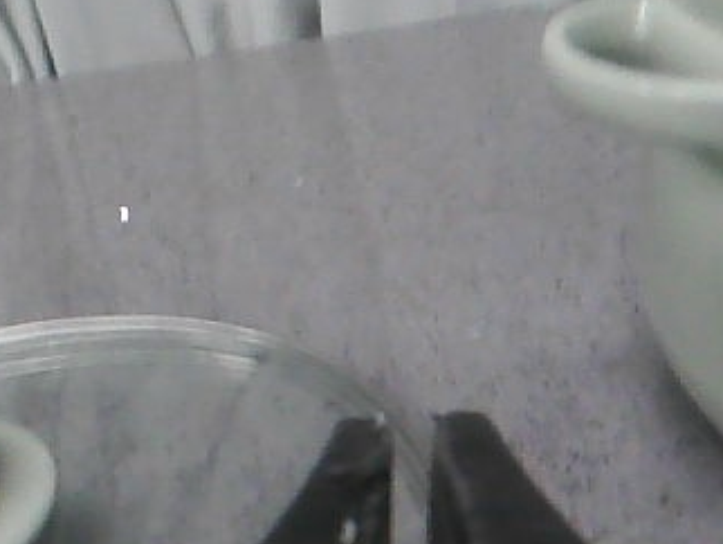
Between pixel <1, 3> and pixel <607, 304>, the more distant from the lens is pixel <1, 3>.
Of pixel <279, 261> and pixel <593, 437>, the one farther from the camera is pixel <279, 261>.
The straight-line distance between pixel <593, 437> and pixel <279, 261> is 6 in.
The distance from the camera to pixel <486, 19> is 25 in.
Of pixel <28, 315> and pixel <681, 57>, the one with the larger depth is pixel <28, 315>.
